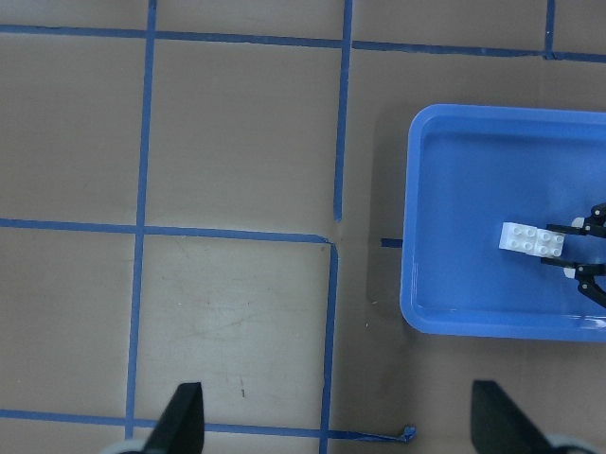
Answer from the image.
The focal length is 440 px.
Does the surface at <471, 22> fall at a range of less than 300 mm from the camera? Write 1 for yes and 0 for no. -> 0
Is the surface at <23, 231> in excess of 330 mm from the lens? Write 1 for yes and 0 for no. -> 1
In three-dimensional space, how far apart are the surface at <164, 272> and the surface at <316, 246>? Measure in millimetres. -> 192
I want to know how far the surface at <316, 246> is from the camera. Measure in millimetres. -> 541
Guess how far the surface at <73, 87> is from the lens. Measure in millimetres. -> 546
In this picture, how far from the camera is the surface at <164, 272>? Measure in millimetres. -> 544
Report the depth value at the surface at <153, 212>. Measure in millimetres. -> 544
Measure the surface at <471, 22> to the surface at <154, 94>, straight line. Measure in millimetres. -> 400
